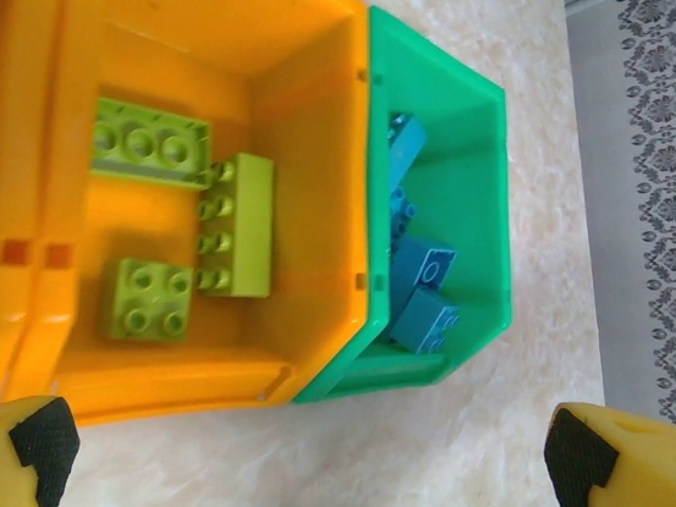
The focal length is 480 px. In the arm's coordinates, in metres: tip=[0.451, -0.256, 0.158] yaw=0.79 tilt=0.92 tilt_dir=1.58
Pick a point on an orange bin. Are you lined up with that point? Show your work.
Orange bin: at (290, 86)
Spot straight below the gripper: (120, 378)
Error right in the image ≈ 0.075 m
Error up in the image ≈ 0.132 m
Image right, in the arm's axes = (cos(yaw), sin(yaw)) = (cos(0.79), sin(0.79)) = (0.704, 0.710)
Image up, in the arm's axes = (-sin(yaw), cos(yaw)) = (-0.710, 0.704)
Move = error right * image right + error up * image up = 0.075 * (0.704, 0.710) + 0.132 * (-0.710, 0.704) = (-0.041, 0.146) m
Target = tip + move = (0.451, -0.256) + (-0.041, 0.146) = (0.410, -0.110) m
Length of the move = sqrt((-0.041)^2 + 0.146^2) = 0.152 m
Lined up (within 0.02 m)? 0.152 >= 0.02, so no
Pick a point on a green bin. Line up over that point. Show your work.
Green bin: at (477, 196)
Spot straight below the gripper: (120, 378)
Error right in the image ≈ 0.206 m
Error up in the image ≈ 0.097 m
Image right, in the arm's axes = (cos(yaw), sin(yaw)) = (cos(0.79), sin(0.79)) = (0.704, 0.710)
Image up, in the arm's axes = (-sin(yaw), cos(yaw)) = (-0.710, 0.704)
Move = error right * image right + error up * image up = 0.206 * (0.704, 0.710) + 0.097 * (-0.710, 0.704) = (0.076, 0.215) m
Target = tip + move = (0.451, -0.256) + (0.076, 0.215) = (0.527, -0.041) m
Length of the move = sqrt(0.076^2 + 0.215^2) = 0.228 m
Already lined up (within 0.02 m)? 0.228 >= 0.02, so no
